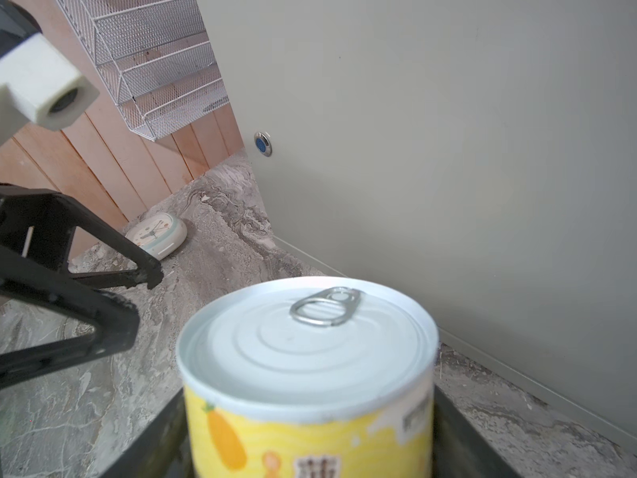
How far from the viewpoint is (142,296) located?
0.40 metres

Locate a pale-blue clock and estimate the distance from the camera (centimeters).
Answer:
(156, 236), 44.8 centimeters

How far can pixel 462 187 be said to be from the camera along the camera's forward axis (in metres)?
0.18

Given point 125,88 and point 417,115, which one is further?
point 125,88

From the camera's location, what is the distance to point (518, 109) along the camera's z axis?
0.14m

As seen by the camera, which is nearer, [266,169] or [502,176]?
[502,176]

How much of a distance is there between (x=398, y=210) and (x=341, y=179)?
0.06m

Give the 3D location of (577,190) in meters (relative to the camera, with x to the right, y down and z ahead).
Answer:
(0.130, -0.023, 0.143)

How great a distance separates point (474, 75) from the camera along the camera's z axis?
0.462ft

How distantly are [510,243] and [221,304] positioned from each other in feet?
0.60

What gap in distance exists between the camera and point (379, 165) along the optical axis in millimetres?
212

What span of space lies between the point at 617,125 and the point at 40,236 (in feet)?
1.03

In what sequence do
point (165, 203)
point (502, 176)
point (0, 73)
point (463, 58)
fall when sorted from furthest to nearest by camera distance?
point (165, 203), point (502, 176), point (463, 58), point (0, 73)

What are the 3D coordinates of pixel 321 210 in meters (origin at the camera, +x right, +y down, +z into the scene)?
(0.002, -0.030, 0.298)

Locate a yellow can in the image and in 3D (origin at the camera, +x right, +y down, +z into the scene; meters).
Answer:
[309, 373], at (-0.003, 0.031, 0.068)

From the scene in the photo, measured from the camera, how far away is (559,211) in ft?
0.50

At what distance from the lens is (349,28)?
0.17m

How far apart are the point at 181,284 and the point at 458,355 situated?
0.38 meters

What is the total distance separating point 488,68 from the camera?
0.444 ft
